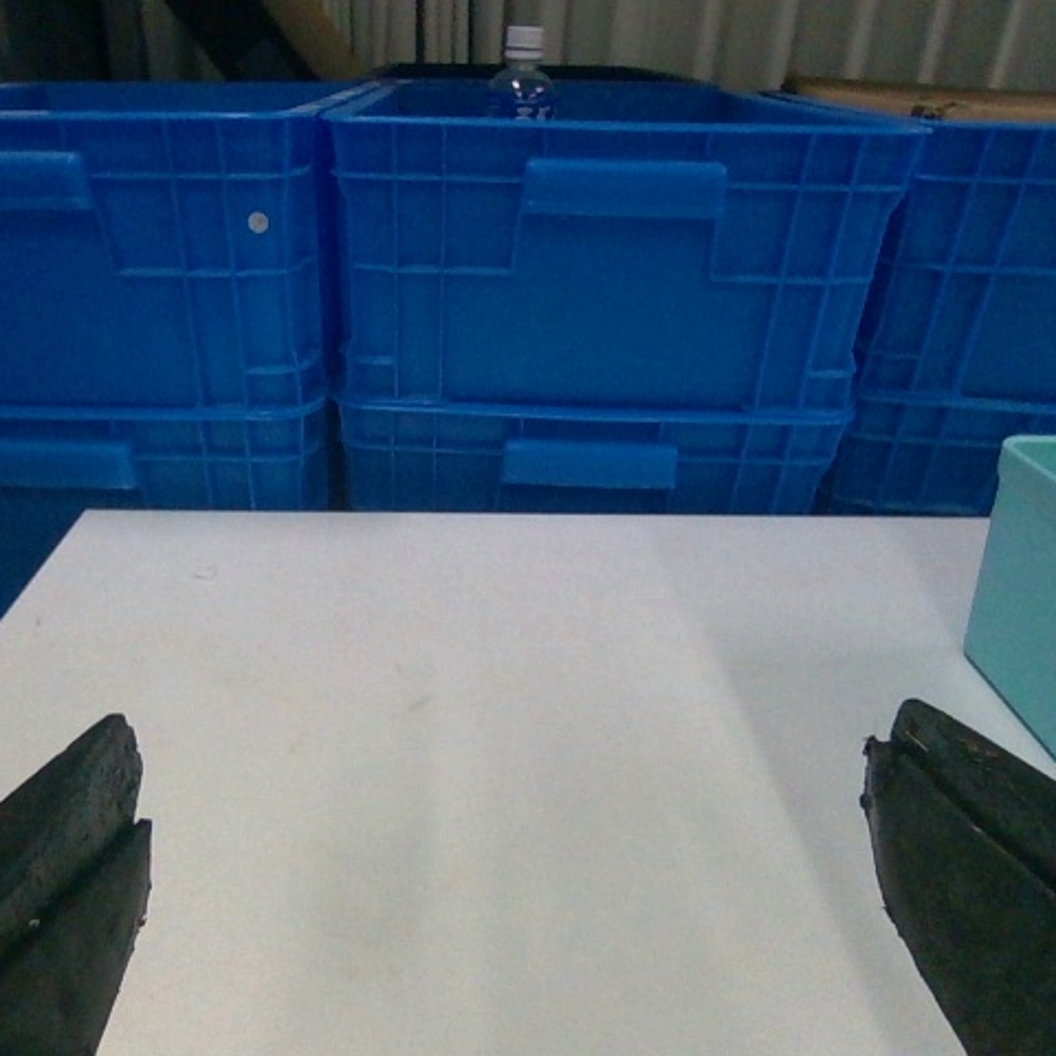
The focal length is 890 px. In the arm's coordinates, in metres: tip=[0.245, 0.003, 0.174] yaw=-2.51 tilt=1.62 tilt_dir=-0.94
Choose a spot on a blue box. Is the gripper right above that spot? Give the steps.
Blue box: at (1046, 592)
Where the gripper would land: below the image
Gap right in the image ≈ 0.234 m
Gap up in the image ≈ 0.225 m
Image right, in the arm's axes = (cos(yaw), sin(yaw)) = (cos(-2.51), sin(-2.51)) = (-0.807, -0.590)
Image up, in the arm's axes = (-sin(yaw), cos(yaw)) = (0.590, -0.807)
Move = gap right * image right + gap up * image up = 0.234 * (-0.807, -0.590) + 0.225 * (0.590, -0.807) = (-0.056, -0.320) m
New position = tip + move = (0.245, 0.003) + (-0.056, -0.320) = (0.189, -0.317) m
Distance to move = sqrt((-0.056)^2 + (-0.320)^2) = 0.325 m
Lined up (within 0.02 m)? 0.325 >= 0.02, so no
